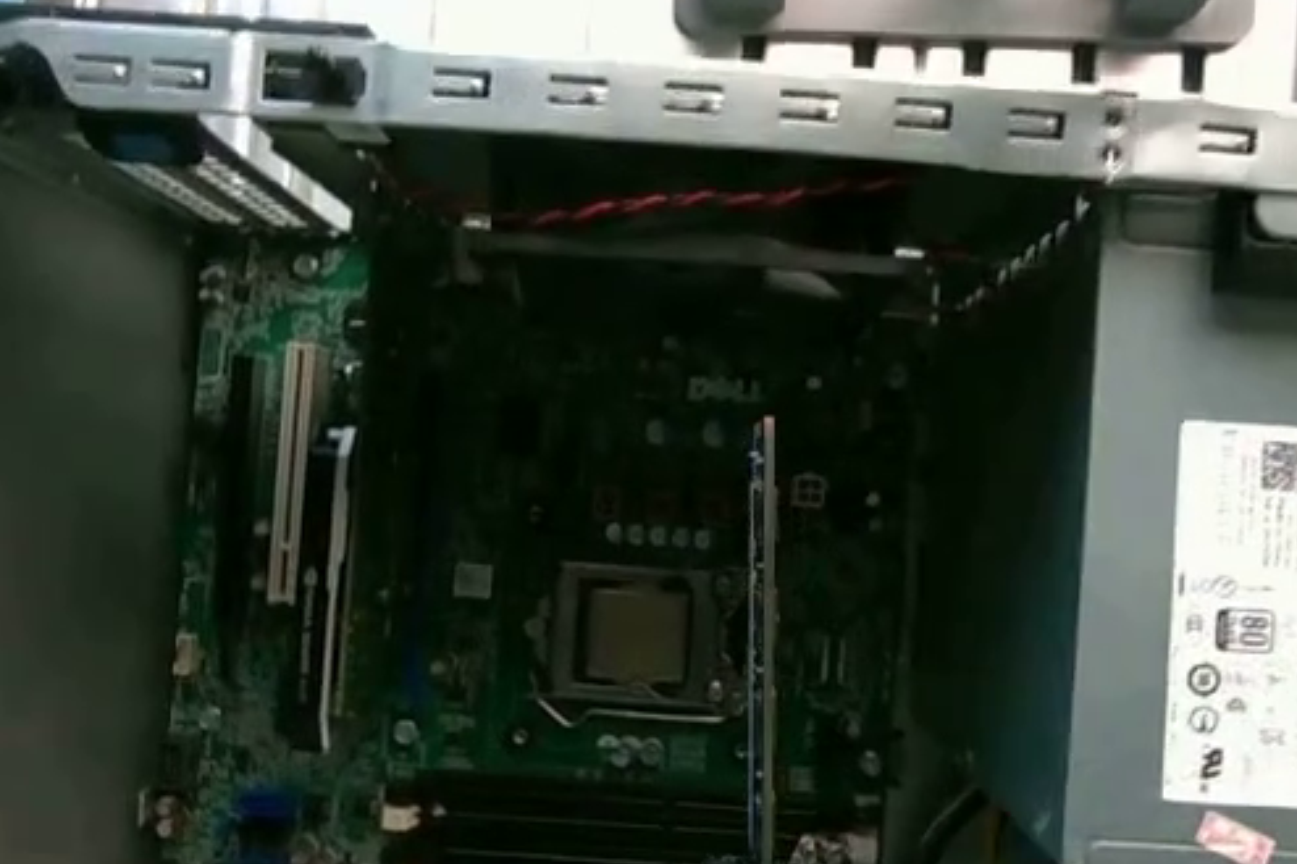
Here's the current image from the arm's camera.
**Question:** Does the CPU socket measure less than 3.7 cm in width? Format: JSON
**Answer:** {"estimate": false}

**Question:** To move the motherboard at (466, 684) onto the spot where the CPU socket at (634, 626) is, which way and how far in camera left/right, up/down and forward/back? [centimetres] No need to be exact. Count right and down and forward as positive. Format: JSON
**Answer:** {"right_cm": 6, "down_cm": -2, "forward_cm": 0}

